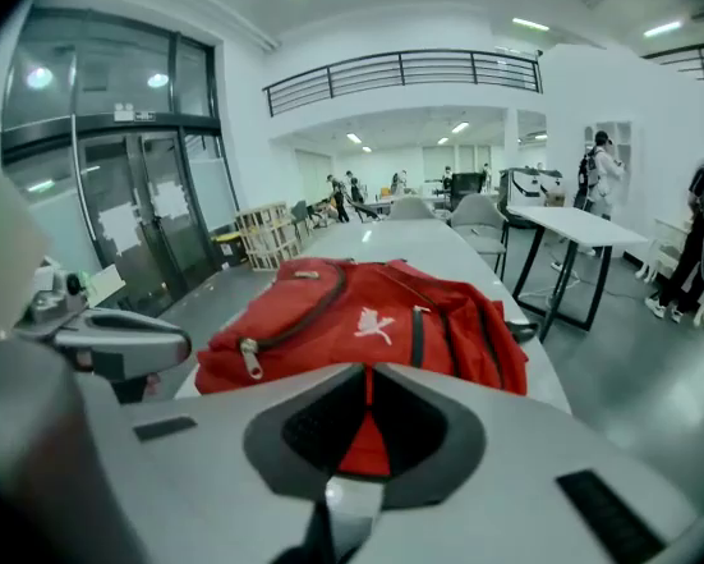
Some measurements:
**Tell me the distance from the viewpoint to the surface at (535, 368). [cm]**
20.8 centimetres.

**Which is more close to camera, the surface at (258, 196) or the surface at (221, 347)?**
The surface at (221, 347) is the nearer one.

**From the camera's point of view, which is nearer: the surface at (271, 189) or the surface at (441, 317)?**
Closer: the surface at (441, 317)

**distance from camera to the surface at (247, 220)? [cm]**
Estimated at 244.3 centimetres.

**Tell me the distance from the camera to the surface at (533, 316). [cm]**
It's 113.4 centimetres away.

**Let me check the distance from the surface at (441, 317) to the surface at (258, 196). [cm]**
Looks like 413.8 centimetres.

